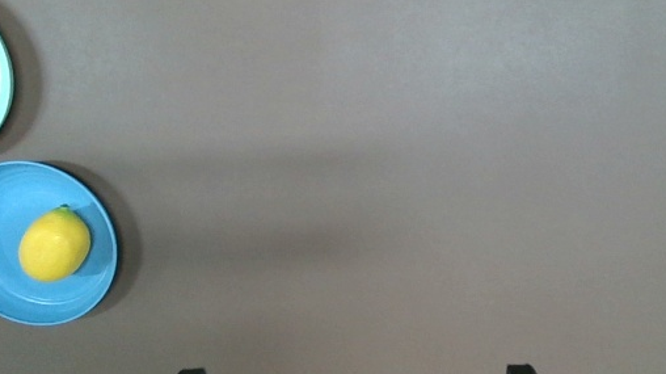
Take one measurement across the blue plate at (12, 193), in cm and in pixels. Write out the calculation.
Real span ≈ 19.7 cm
Edges: (43, 164), (43, 324)
Span in pixels = 324 − 164 = 160 px
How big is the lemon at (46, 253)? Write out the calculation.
Real span ≈ 8.2 cm
Edges: (27, 273), (81, 219)
Span in pixels = √((81 − 27)² + (273 − 219)²) = 76 px
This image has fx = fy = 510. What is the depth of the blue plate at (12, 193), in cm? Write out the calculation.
Distance from the camera = focal length × real span ÷ span in pixels = 510 × 19.7 ÷ 160 = 62.8 cm
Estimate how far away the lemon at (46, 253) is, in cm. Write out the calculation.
Distance from the camera = focal length × real span ÷ span in pixels = 510 × 8.2 ÷ 76 = 55.0 cm
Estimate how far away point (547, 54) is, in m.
0.552
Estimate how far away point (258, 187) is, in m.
0.588
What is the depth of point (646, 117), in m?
0.564
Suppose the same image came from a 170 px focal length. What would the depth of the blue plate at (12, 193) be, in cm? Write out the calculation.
Distance from the camera = focal length × real span ÷ span in pixels = 170 × 19.7 ÷ 160 = 20.9 cm
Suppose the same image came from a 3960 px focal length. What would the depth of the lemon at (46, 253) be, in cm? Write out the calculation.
Distance from the camera = focal length × real span ÷ span in pixels = 3960 × 8.2 ÷ 76 = 427.3 cm
